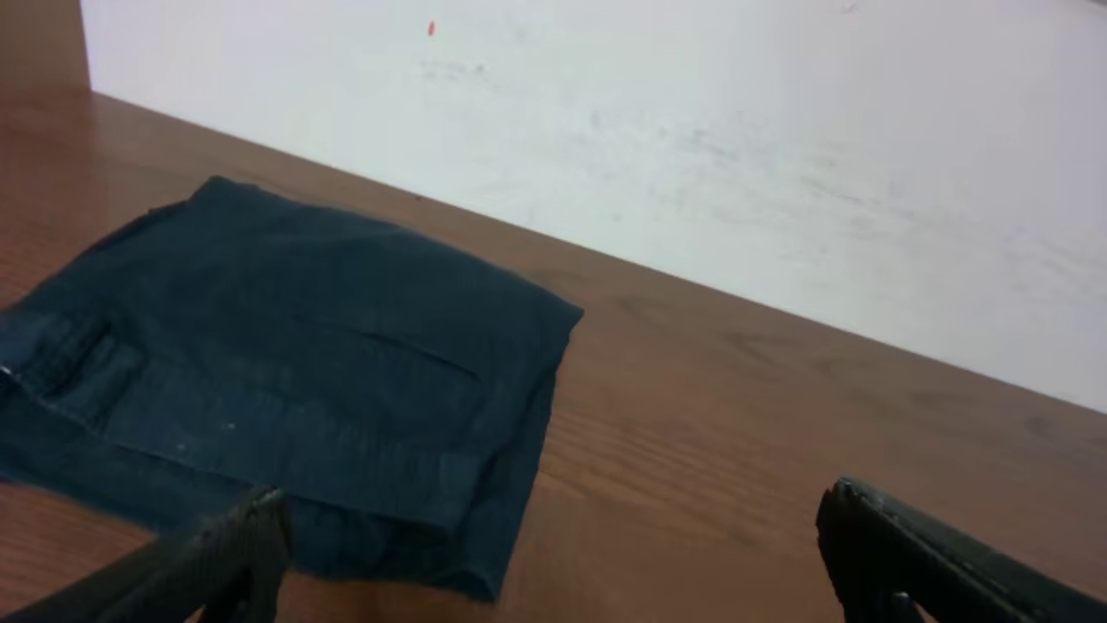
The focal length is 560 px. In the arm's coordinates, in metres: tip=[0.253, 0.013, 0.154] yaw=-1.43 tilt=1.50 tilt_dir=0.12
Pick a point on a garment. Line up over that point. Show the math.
Garment: at (270, 343)
Spot straight below the gripper: below the picture
Error right in the picture: about -0.113 m
Error up in the picture: about 0.170 m
Picture right, in the arm's axes = (cos(yaw), sin(yaw)) = (cos(-1.43), sin(-1.43)) = (0.140, -0.990)
Picture up, in the arm's axes = (-sin(yaw), cos(yaw)) = (0.990, 0.140)
Move = error right * picture right + error up * picture up = -0.113 * (0.140, -0.990) + 0.170 * (0.990, 0.140) = (0.152, 0.136) m
Target = tip + move = (0.253, 0.013) + (0.152, 0.136) = (0.405, 0.149) m
Length of the move = sqrt(0.152^2 + 0.136^2) = 0.204 m
Already lined up (within 0.02 m)? 0.204 >= 0.02, so no
